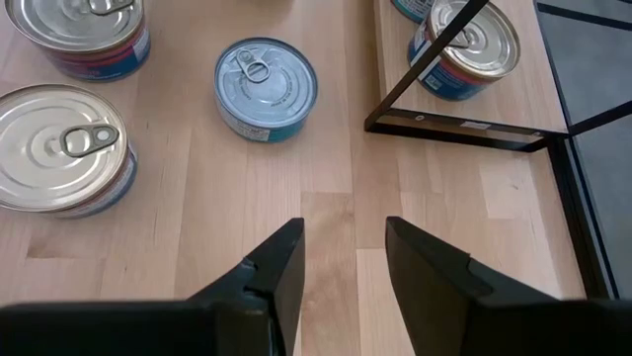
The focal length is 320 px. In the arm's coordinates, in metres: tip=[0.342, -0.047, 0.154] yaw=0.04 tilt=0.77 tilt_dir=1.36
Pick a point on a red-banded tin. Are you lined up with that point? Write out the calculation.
Red-banded tin: pixel (69, 161)
Where the gripper would land, going straight down: (281, 273)
Gap right in the picture ≈ -0.144 m
Gap up in the picture ≈ 0.061 m
Picture right, in the arm's axes = (cos(yaw), sin(yaw)) = (cos(0.04), sin(0.04)) = (0.999, 0.040)
Picture up, in the arm's axes = (-sin(yaw), cos(yaw)) = (-0.040, 0.999)
Move = gap right × picture right + gap up × picture up = -0.144 × (0.999, 0.040) + 0.061 × (-0.040, 0.999) = (-0.146, 0.055) m
New position = tip + move = (0.342, -0.047) + (-0.146, 0.055) = (0.196, 0.008) m
Length of the move = √((-0.146)² + 0.055²) = 0.156 m
Lined up (within 0.02 m)? 0.156 ≥ 0.02, so no
